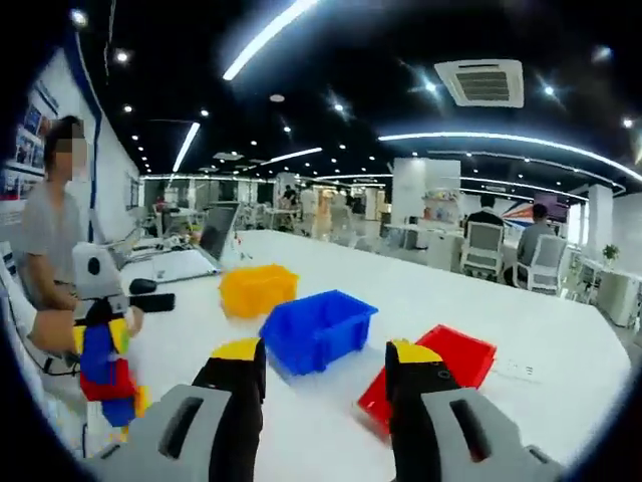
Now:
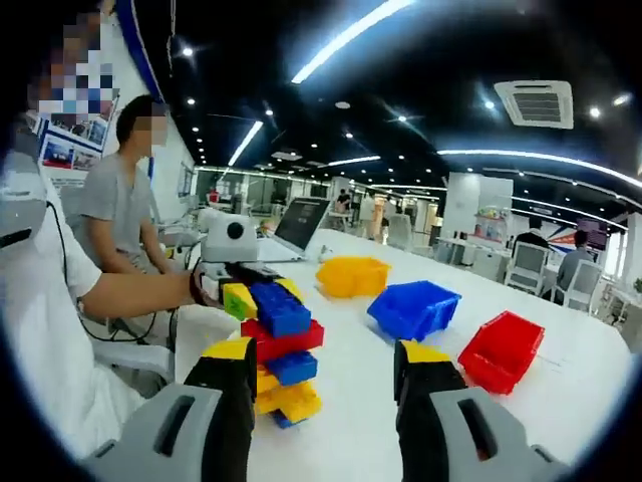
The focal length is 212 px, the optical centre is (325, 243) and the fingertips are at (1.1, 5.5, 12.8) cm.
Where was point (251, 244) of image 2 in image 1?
[111, 277]
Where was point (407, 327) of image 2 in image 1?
[302, 356]
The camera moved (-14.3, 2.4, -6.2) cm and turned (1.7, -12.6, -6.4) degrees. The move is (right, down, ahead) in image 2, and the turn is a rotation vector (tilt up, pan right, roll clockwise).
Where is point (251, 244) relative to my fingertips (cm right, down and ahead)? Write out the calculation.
In image 1: (111, 277)
Lens distortion: too large to triangulate
Estimated depth ≈ 27.5 cm
Right of the camera ≈ -10.1 cm
Down from the camera ≈ 0.2 cm
From the fingertips = (right, down, depth) − fingertips = (-10.1, 0.2, 27.5) − (1.1, 5.5, 12.8) = (-11.2, -5.3, 14.7) cm
Between the fingers? no
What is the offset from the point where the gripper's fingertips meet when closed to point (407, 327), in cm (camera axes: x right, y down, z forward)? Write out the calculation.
In image 1: (302, 356)
Lens distortion: too large to triangulate
Estimated depth ≈ 31.8 cm
Right of the camera ≈ 13.8 cm
Down from the camera ≈ 14.3 cm
From the fingertips = (right, down, depth) − fingertips = (13.8, 14.3, 31.8) − (1.1, 5.5, 12.8) = (12.7, 8.8, 19.0) cm
Between the fingers? no
